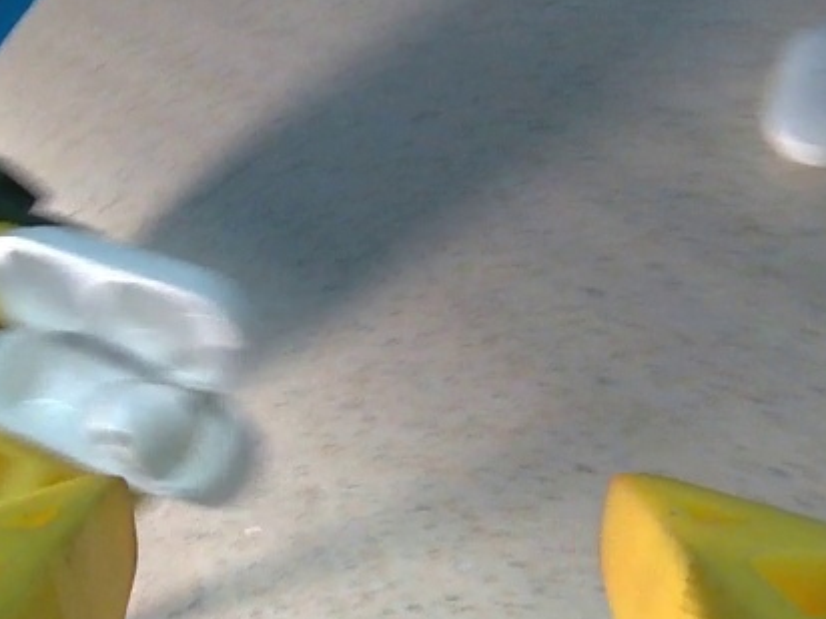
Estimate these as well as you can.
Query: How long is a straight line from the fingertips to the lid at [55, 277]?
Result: ~83 mm
